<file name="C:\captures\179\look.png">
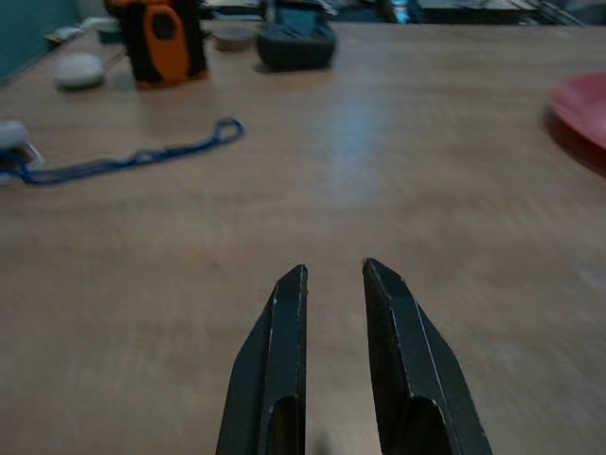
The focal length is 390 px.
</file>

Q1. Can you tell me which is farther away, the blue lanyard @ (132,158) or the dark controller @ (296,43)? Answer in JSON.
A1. {"estimate": "dark controller"}

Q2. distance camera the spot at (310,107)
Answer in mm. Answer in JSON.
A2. {"estimate_mm": 390}

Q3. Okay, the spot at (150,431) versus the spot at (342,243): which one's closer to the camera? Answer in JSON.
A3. {"estimate": "spot at (150,431)"}

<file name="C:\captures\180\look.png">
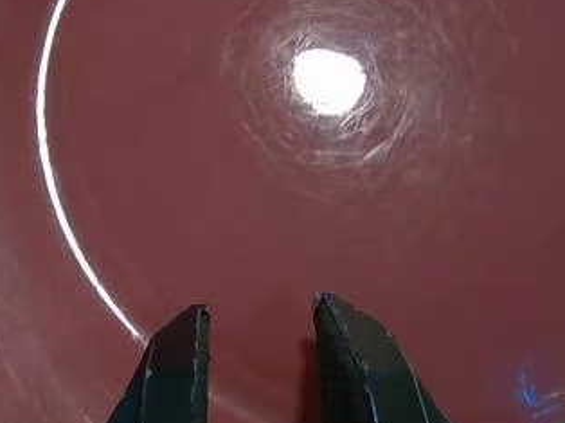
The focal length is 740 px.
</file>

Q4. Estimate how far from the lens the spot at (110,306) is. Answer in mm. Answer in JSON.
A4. {"estimate_mm": 112}

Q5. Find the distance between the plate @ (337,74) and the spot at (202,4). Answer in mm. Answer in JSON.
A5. {"estimate_mm": 28}

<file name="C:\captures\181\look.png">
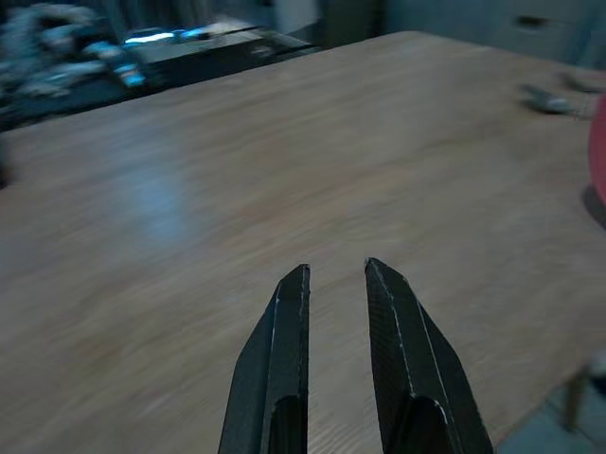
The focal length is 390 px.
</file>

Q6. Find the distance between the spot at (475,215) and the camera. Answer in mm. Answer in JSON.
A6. {"estimate_mm": 354}

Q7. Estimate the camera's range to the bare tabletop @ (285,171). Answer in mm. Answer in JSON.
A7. {"estimate_mm": 437}

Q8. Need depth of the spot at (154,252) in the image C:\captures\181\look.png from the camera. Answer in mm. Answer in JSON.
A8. {"estimate_mm": 346}

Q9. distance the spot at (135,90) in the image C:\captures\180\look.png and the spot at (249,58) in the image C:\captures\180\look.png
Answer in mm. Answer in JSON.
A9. {"estimate_mm": 21}

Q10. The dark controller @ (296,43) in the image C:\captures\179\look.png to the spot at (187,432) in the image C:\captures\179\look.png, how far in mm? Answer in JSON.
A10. {"estimate_mm": 406}

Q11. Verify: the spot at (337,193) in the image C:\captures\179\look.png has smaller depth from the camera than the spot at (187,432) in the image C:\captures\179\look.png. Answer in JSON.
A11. {"estimate": false}

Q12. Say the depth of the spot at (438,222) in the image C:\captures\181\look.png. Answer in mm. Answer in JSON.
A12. {"estimate_mm": 351}

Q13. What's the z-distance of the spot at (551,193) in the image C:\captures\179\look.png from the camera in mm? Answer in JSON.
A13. {"estimate_mm": 286}

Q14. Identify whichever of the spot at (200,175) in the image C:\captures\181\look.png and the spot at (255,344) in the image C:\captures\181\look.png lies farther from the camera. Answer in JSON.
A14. {"estimate": "spot at (200,175) in the image C:\\captures\\181\\look.png"}

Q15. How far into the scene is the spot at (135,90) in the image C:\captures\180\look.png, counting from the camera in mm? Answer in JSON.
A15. {"estimate_mm": 128}

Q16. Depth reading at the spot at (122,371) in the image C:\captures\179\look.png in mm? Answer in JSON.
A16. {"estimate_mm": 177}

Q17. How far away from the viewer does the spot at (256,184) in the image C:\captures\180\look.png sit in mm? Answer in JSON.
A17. {"estimate_mm": 123}

